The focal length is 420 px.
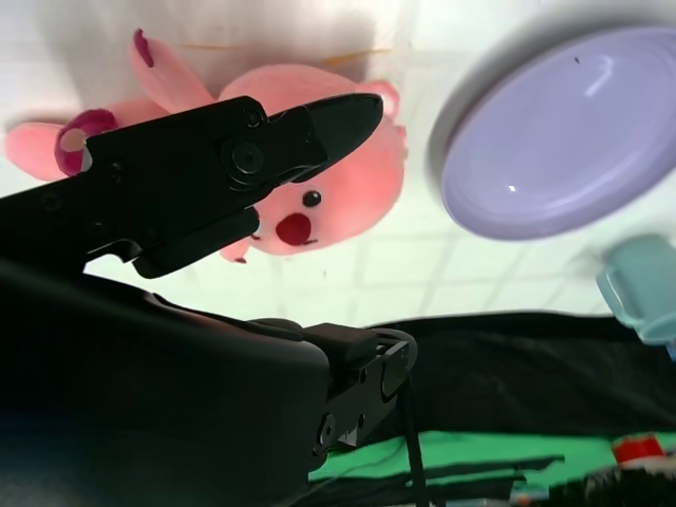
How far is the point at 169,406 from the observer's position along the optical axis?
6.1cm

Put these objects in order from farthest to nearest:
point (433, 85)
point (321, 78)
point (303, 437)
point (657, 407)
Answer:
1. point (657, 407)
2. point (433, 85)
3. point (321, 78)
4. point (303, 437)

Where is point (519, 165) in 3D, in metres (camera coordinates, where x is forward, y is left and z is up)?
(0.342, -0.147, 0.075)

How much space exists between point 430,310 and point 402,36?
1.195ft

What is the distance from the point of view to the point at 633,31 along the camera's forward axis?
0.767ft

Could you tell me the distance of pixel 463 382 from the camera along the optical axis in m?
0.89

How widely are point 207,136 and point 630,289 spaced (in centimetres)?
48.7

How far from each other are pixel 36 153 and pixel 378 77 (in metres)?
0.23

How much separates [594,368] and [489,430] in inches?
11.96

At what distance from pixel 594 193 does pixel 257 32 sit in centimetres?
31.2

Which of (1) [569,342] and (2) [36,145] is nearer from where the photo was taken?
(2) [36,145]

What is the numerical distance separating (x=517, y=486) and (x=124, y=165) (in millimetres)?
1618

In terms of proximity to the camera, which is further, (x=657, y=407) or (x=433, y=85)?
(x=657, y=407)

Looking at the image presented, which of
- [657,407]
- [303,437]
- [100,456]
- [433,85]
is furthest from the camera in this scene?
[657,407]

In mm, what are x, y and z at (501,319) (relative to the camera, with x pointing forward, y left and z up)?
(948, -366, -144)

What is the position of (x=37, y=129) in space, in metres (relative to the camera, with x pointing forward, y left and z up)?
(0.264, 0.195, 0.082)

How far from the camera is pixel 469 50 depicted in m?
0.27

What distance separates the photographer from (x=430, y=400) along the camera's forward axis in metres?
0.86

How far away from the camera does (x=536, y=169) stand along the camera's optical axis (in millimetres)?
349

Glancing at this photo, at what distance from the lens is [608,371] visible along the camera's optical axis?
37.02 inches

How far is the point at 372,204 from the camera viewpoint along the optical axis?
242 mm

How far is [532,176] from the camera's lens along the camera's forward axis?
13.98 inches

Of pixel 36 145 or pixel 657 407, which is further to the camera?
pixel 657 407
